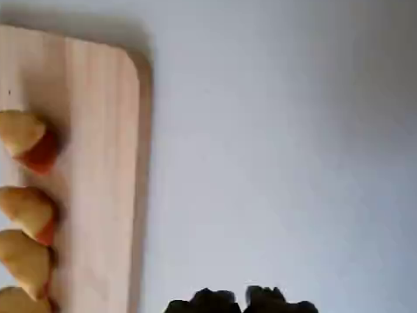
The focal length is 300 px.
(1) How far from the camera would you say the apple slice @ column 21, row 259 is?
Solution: about 8 inches
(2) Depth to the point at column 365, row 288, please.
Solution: about 5 inches
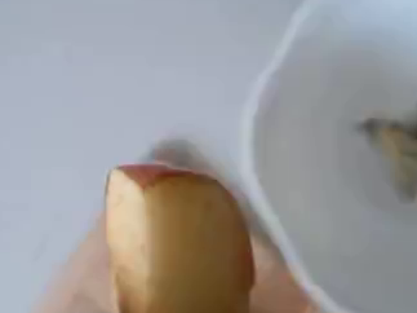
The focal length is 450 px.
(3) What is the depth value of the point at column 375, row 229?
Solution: about 9 inches
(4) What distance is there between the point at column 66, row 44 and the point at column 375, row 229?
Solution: about 8 inches
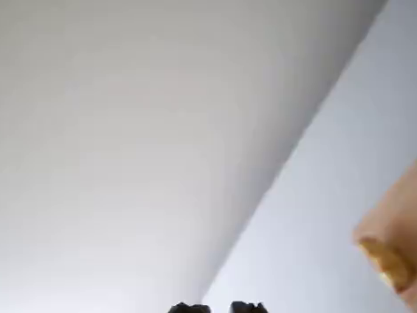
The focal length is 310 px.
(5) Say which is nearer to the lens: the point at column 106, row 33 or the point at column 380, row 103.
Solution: the point at column 106, row 33
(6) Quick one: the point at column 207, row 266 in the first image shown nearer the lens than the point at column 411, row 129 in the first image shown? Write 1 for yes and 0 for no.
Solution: 0
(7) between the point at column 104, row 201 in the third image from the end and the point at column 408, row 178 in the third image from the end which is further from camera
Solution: the point at column 104, row 201 in the third image from the end
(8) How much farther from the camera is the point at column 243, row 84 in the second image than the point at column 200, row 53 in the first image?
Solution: 4 inches
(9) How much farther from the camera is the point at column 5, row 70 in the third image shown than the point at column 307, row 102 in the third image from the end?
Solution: 7 inches
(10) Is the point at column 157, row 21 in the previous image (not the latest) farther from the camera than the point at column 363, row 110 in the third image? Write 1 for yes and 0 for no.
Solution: 0
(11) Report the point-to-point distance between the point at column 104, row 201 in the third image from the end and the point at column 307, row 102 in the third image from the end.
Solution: about 5 inches
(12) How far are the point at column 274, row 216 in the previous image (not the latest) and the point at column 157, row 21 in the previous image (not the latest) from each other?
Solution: about 5 inches
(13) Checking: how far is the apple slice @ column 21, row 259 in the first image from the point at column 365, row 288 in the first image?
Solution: about 8 inches
